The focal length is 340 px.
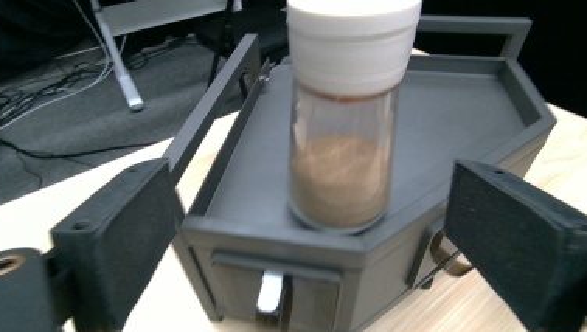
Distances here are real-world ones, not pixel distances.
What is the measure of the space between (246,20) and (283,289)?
153.4cm

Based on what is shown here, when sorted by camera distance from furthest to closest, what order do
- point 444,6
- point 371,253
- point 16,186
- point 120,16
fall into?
point 120,16 → point 16,186 → point 444,6 → point 371,253

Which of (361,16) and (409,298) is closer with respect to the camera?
(361,16)

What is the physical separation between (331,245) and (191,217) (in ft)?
0.268

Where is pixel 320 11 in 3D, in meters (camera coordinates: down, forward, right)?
(-0.059, 0.128, 0.010)

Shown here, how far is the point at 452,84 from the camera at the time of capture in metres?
0.337

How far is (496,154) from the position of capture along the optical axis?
0.230 m

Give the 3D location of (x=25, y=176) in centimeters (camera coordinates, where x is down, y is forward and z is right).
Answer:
(4.6, 147.7, -121.8)

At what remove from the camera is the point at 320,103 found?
6.04 inches

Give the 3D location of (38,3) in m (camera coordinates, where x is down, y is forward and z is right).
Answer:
(-0.988, 1.962, -1.555)

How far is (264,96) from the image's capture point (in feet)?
1.080

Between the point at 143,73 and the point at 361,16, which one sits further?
the point at 143,73

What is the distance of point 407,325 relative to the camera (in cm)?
27.3

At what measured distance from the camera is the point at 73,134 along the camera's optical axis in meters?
1.713

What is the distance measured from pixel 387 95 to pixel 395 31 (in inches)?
1.21

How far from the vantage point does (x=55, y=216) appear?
367mm

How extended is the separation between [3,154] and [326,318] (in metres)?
2.008

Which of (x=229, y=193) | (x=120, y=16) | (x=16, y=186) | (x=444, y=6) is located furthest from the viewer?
(x=120, y=16)

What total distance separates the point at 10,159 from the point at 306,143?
1966 mm

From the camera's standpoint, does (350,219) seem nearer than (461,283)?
Yes

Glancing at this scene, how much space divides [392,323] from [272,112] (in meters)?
0.204

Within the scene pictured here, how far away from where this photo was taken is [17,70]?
2.071m

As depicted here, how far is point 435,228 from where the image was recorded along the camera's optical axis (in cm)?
21.0
